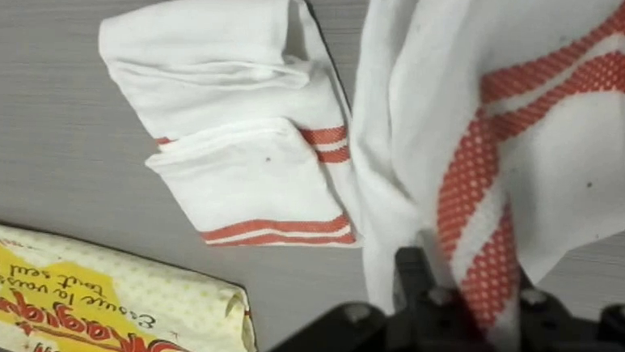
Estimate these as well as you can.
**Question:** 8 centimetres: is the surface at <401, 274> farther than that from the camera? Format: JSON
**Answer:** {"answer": true}

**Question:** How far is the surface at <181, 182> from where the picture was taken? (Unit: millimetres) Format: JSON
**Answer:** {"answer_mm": 437}

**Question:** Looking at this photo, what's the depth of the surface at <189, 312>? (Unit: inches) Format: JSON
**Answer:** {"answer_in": 23}

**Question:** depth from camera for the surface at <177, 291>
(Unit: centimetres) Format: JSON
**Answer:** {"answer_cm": 56}

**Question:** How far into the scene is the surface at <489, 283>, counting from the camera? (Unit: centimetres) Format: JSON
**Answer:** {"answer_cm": 12}

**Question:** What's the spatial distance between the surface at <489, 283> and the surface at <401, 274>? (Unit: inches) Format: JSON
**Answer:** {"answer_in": 1}

